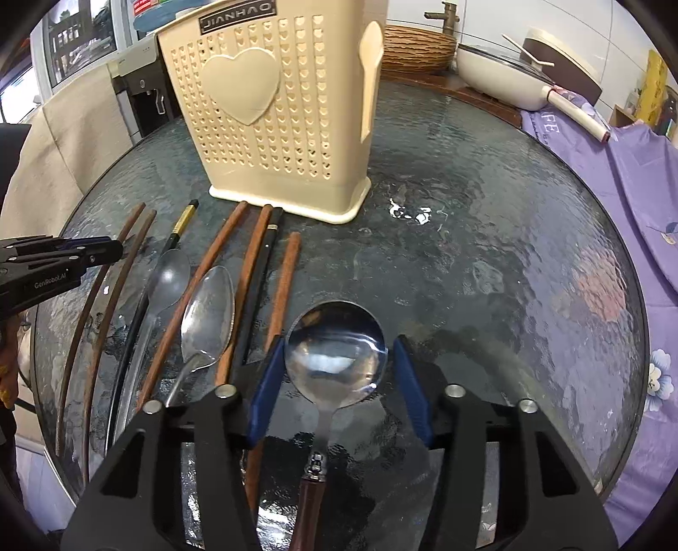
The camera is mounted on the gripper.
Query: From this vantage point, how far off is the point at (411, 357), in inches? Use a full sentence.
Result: Looking through the camera, the point at (411, 357) is about 3.9 inches away.
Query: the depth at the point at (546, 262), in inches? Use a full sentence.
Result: Along the camera's viewing axis, the point at (546, 262) is 6.4 inches out.
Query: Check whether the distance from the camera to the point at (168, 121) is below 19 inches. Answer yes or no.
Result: no
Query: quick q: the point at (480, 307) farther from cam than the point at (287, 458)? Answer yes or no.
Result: yes
